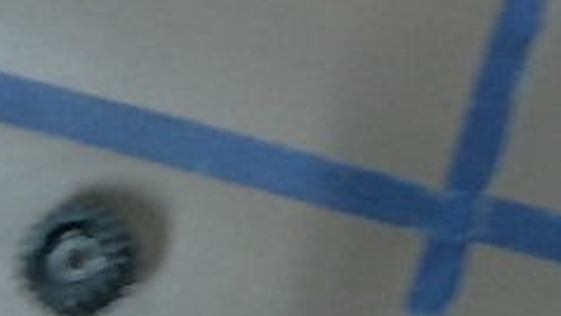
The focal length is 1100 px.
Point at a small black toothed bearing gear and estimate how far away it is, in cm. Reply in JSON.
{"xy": [81, 248], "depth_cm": 22.1}
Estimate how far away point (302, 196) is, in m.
0.22
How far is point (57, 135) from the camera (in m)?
0.22
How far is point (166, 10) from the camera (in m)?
0.21
